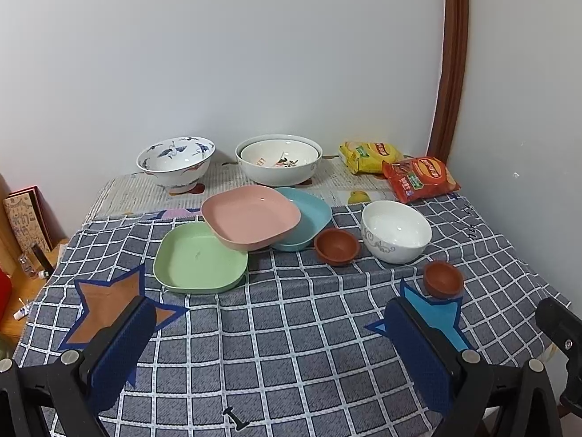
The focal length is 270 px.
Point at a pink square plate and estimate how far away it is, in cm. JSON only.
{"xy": [252, 218], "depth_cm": 45.6}
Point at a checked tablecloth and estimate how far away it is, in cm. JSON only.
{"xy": [275, 333], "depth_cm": 32.1}
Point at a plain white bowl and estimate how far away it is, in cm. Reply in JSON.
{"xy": [396, 231], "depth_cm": 44.2}
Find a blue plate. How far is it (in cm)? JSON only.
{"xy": [309, 218], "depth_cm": 50.0}
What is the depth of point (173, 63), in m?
0.539
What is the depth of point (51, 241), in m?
0.686
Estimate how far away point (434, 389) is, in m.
0.062
